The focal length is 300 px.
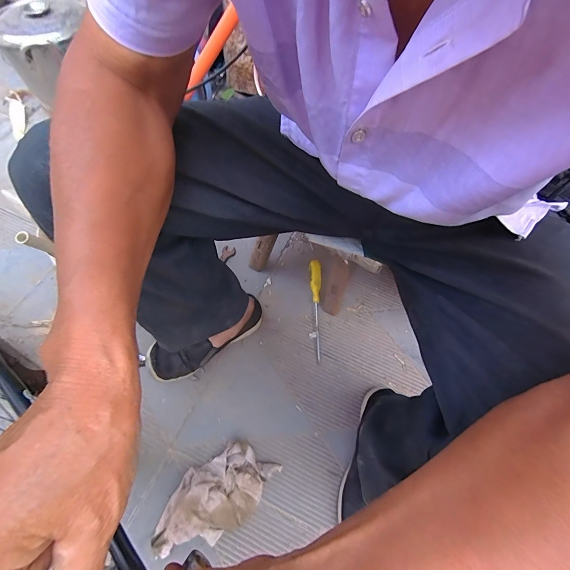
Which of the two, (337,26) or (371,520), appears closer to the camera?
(371,520)

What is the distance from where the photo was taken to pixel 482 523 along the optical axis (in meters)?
0.13

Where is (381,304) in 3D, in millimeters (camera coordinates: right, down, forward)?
(232, 48, 733)

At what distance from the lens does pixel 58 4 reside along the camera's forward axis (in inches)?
31.89

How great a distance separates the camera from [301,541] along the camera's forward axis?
51.4 centimetres

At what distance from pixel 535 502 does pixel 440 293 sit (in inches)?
7.81

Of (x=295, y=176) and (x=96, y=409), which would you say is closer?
(x=96, y=409)

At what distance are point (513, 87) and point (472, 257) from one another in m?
0.18

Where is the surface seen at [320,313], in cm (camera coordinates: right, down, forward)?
(8.3, 6.6, 71.6)

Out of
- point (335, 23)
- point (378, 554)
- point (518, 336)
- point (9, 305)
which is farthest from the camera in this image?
point (9, 305)

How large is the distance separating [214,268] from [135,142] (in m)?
0.26

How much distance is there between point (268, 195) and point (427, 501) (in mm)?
301

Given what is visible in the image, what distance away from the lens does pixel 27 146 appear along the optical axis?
26.9 centimetres

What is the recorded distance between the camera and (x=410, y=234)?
35.9 cm

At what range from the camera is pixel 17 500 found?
5.08 inches

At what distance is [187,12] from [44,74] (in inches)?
35.53

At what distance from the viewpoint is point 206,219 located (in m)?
0.35

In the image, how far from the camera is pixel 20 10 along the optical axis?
0.79m

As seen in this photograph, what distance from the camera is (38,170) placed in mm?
254

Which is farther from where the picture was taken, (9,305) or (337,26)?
(9,305)

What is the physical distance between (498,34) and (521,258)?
0.663 feet

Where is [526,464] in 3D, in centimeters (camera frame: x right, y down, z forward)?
(10.6, 7.9, 13.4)

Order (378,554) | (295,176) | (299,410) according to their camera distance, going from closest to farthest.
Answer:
(378,554), (295,176), (299,410)
